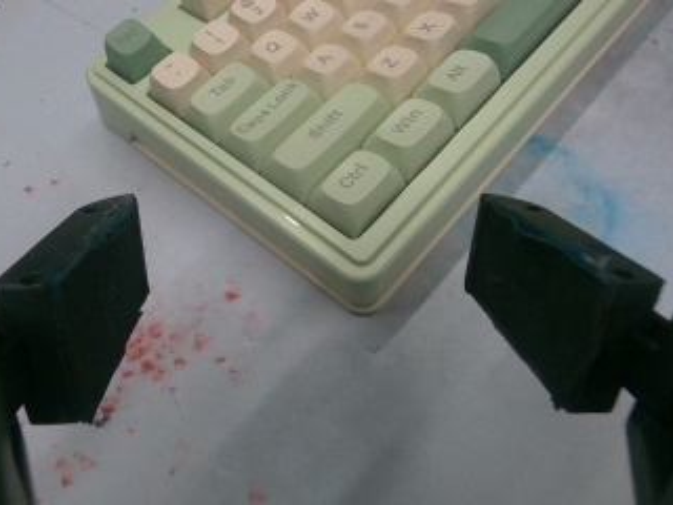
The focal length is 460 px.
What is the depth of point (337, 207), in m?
0.121
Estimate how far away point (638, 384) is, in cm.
7.1
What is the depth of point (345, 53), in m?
0.145
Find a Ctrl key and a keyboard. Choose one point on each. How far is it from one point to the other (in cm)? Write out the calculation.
Ctrl key: at (362, 184), depth ≈ 12.1 cm
Keyboard: at (337, 114), depth ≈ 13.4 cm
Gap across the image ≈ 2.3 cm
Depth gap = 13.4 − 12.1 = 1.3 cm
Distance = √(gap across the image² + depth gap²) = √(2.3² + 1.3²) = 2.6 cm
